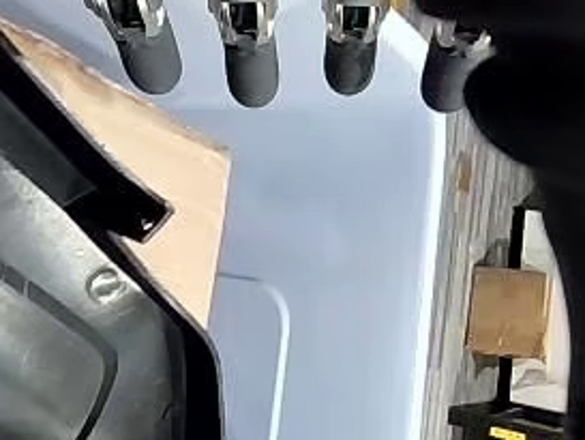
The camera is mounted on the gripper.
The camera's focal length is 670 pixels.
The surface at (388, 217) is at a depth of 36.2cm.
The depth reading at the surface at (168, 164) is 30.1cm.
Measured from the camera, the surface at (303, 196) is 38.1cm away.
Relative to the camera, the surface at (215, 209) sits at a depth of 32.3cm.
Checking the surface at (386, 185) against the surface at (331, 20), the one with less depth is the surface at (331, 20).
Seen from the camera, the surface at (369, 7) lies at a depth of 15.4cm.
